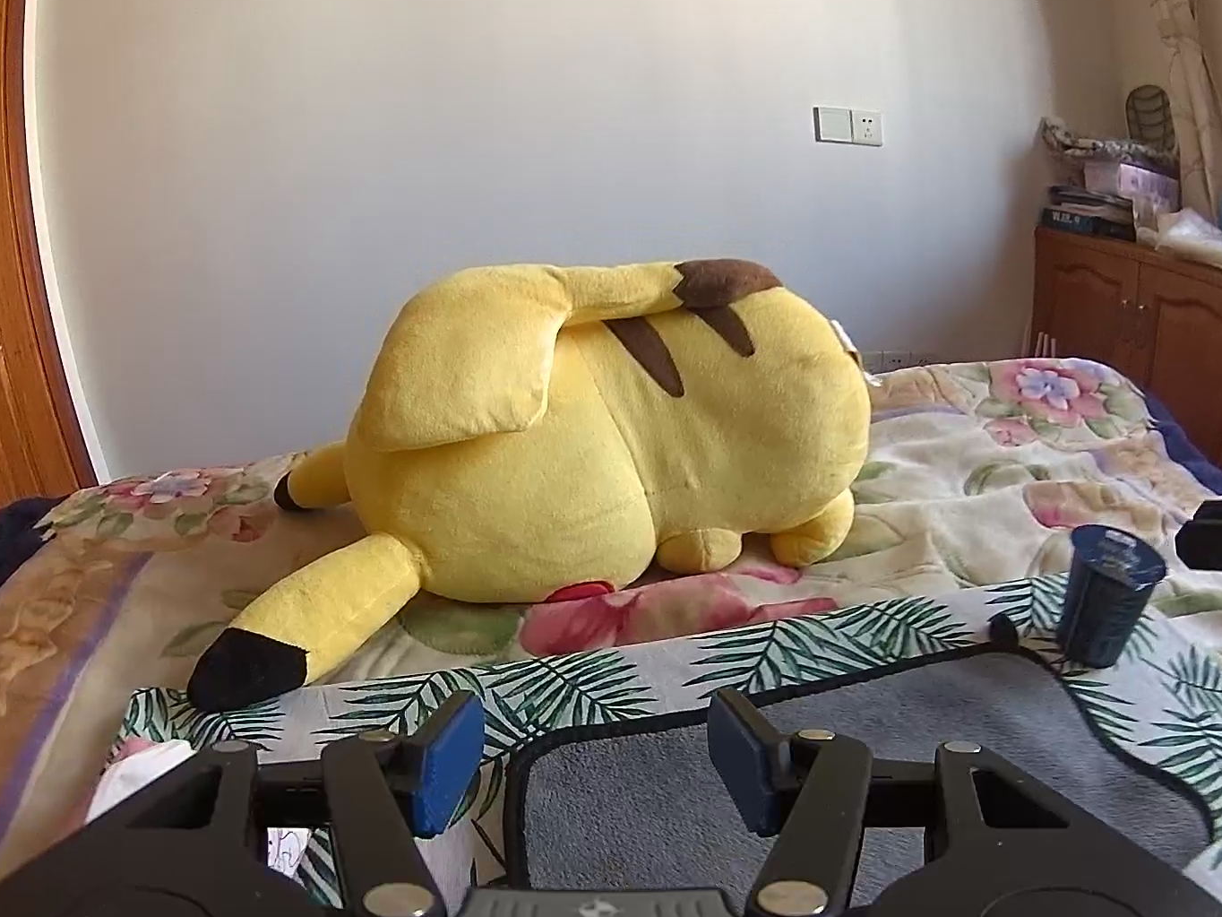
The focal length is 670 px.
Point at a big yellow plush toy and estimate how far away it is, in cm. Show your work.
Location: (612, 449)
Opposite edges: (463, 271), (544, 602)
Size in the image = sqrt((544 - 463)^2 + (602 - 271)^2) = 341 px
Real size ≈ 21.2 cm
Distance from the camera = focal length * real size / size in the image = 670 * 21.2 / 341 = 41.7 cm
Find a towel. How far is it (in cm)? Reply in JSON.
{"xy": [896, 852], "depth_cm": 21.3}
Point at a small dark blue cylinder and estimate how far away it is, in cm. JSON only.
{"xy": [1109, 592], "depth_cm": 27.1}
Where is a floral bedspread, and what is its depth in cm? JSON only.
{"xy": [997, 467], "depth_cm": 55.0}
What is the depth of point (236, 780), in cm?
8.0
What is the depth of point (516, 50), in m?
1.005
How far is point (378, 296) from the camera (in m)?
1.216
